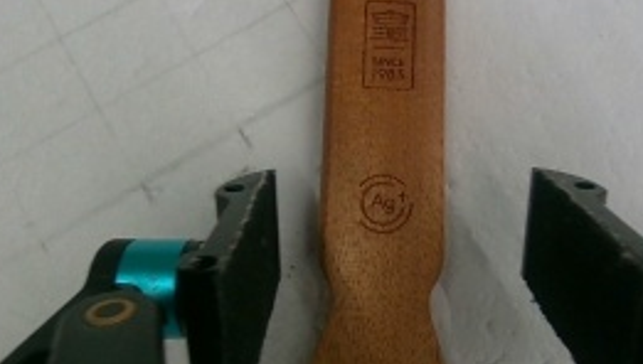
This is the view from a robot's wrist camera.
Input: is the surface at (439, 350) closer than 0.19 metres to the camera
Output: yes
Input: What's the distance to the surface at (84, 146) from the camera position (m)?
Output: 0.118 metres
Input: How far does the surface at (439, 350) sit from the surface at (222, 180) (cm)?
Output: 5.6 centimetres
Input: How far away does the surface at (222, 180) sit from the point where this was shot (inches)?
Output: 4.5 inches
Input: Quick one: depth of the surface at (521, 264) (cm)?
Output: 11.0 centimetres
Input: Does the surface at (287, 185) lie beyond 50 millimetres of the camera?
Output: yes
